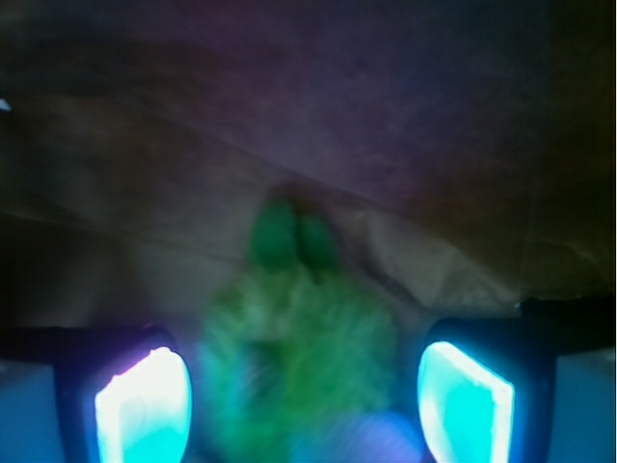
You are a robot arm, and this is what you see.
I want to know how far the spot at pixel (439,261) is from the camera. The depth is 8.6cm.
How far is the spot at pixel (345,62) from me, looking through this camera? The depth is 7.0cm.
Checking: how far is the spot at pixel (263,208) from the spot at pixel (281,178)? They're about 0.9cm apart.
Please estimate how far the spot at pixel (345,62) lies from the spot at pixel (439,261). Around 5.6cm, point to point.
